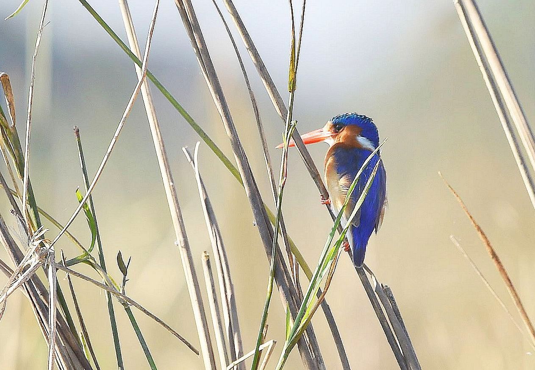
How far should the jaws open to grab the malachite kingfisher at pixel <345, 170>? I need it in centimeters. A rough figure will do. Maybe 4 cm.
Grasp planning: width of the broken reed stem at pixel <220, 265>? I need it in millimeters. The broken reed stem at pixel <220, 265>: about 6 mm.
